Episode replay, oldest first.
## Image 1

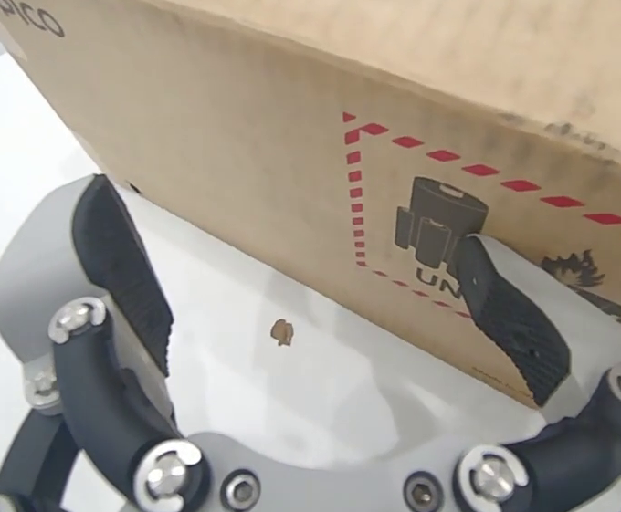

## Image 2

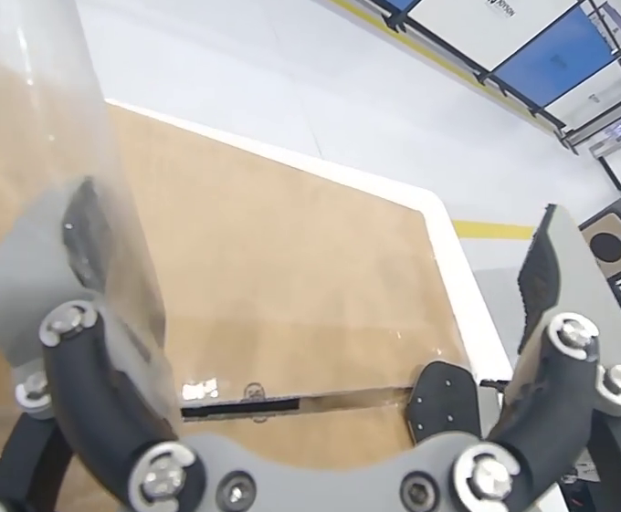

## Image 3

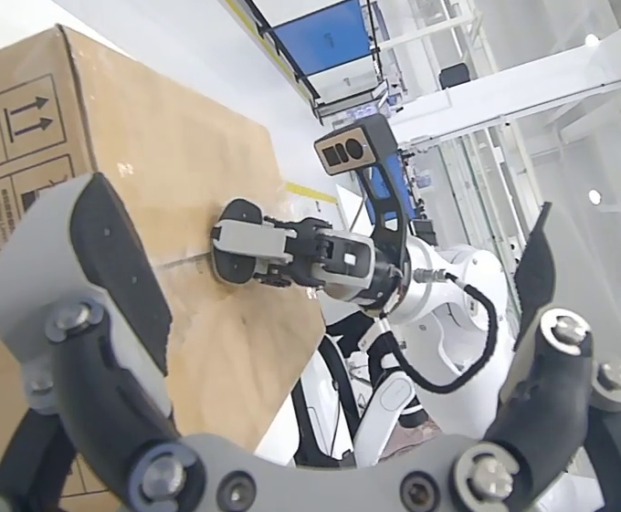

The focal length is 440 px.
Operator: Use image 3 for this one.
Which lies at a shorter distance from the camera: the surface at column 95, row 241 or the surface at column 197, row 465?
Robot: the surface at column 197, row 465
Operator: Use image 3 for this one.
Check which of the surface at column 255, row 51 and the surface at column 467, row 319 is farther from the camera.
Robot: The surface at column 255, row 51 is the more distant one.
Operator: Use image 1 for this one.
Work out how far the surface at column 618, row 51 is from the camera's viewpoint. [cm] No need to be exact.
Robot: Roughly 8 cm.
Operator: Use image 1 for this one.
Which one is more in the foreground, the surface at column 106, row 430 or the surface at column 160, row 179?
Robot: the surface at column 106, row 430
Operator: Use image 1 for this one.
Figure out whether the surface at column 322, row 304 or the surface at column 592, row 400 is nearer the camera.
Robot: Closer: the surface at column 592, row 400
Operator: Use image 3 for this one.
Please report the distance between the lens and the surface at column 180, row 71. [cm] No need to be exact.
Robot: Roughly 219 cm from the viewpoint.
